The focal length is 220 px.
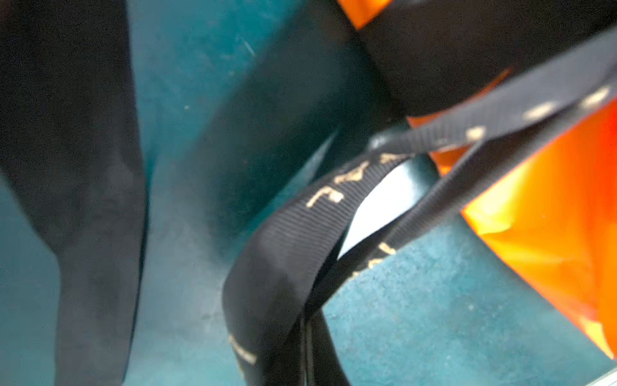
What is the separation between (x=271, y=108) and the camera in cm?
6.8

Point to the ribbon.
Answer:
(293, 234)

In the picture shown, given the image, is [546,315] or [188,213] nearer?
[188,213]

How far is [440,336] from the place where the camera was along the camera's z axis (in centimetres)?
12.1

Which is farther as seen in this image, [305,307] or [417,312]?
[417,312]

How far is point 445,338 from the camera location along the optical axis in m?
0.123

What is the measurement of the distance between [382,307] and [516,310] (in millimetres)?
86

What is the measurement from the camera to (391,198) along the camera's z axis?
8.7 cm

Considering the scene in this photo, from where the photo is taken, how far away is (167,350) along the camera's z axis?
0.098 metres

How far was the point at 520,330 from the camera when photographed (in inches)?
5.18

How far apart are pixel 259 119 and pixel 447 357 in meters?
0.165

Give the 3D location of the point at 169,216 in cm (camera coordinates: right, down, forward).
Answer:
(-4.7, 0.9, 7.5)

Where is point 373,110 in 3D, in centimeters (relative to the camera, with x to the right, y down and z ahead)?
(2.3, -2.4, 7.3)

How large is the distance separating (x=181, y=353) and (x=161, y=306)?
0.026m

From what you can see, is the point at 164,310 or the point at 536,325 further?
the point at 536,325

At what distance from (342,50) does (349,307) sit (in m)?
0.100

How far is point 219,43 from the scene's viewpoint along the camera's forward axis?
6.2cm

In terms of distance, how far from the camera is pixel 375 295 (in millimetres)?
103
